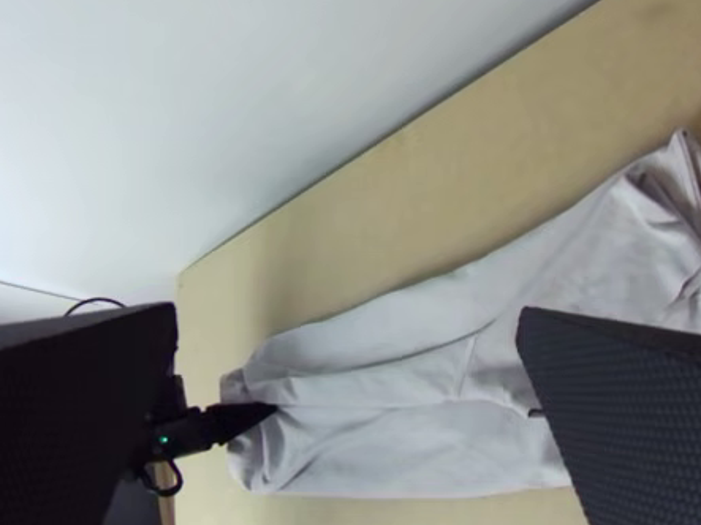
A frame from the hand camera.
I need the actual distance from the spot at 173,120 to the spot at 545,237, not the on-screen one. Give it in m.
It's about 0.410m.
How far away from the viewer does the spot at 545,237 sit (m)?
0.369m or so.
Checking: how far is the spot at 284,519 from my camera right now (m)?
It's roughly 0.606m from the lens.
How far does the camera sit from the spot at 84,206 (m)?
0.746m or so.
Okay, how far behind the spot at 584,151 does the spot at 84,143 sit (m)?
0.210m behind.
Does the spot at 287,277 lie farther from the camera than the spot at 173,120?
yes
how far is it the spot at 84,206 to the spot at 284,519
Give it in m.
That's roughly 0.523m.
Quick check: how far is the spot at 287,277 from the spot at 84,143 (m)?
About 0.303m apart.
